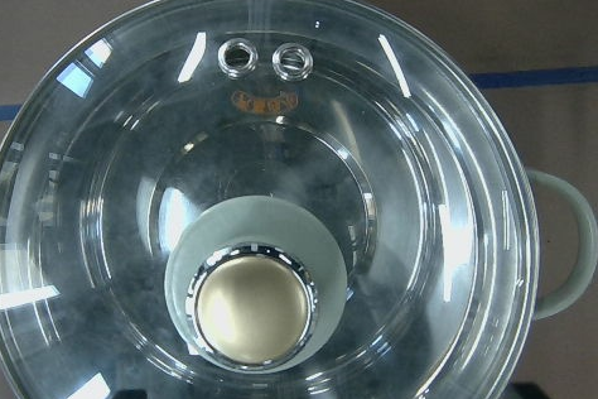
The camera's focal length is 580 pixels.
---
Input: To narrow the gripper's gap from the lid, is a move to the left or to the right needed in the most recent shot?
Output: Left.
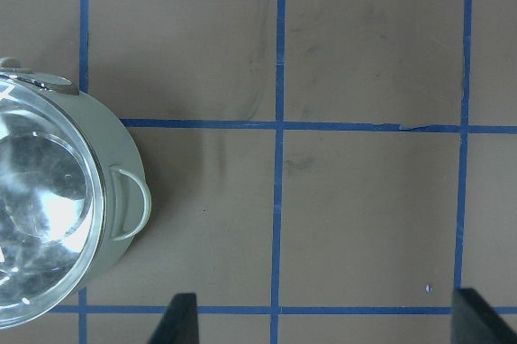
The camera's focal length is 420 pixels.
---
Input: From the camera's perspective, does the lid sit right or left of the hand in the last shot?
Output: Left.
